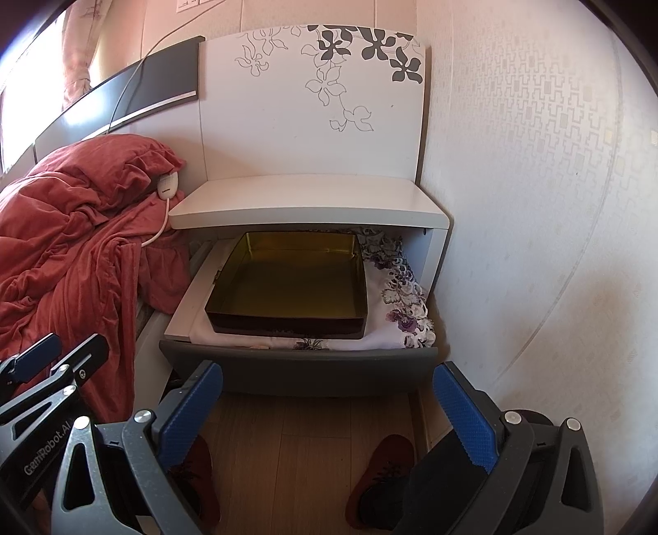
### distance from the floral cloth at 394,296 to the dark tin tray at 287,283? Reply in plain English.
I'd say 241 millimeters.

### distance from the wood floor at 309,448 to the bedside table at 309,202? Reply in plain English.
I'd say 558 millimeters.

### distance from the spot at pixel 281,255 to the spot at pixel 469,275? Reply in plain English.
I'd say 464 millimeters.

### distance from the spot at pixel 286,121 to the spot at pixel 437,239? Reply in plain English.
I'd say 474 millimeters.

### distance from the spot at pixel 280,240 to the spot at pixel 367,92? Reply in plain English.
I'd say 464 millimeters.

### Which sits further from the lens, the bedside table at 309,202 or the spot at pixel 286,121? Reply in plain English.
That's the spot at pixel 286,121.

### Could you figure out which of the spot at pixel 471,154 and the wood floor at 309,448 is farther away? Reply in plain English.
It's the wood floor at 309,448.

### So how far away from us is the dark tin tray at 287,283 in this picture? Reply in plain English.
It's about 570 millimeters away.

